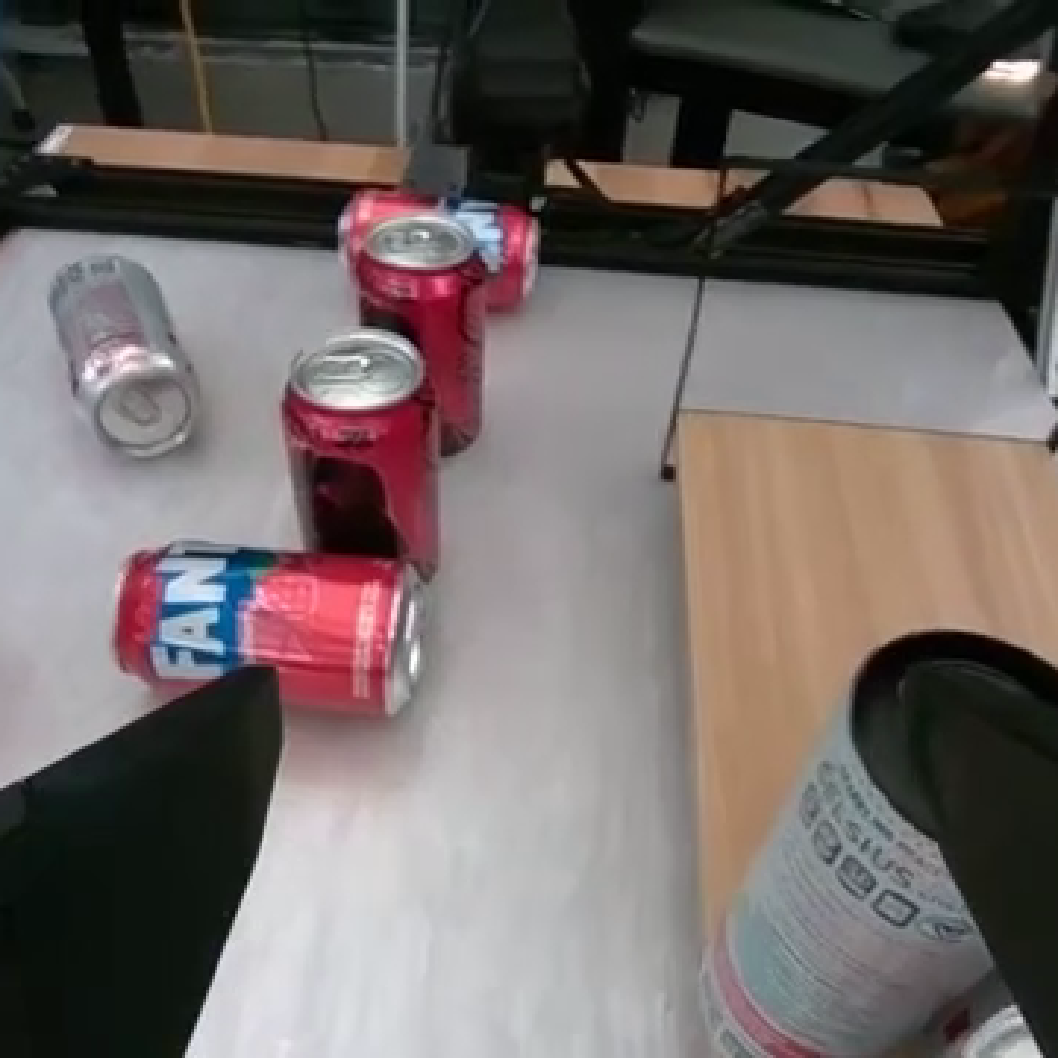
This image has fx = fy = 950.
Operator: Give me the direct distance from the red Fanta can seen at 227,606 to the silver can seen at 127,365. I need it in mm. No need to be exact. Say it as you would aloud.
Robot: One hundred seventy-nine millimetres.
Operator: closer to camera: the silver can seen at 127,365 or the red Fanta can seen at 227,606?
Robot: The red Fanta can.
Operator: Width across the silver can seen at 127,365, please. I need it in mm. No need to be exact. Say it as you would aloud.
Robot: Fifty-nine millimetres.
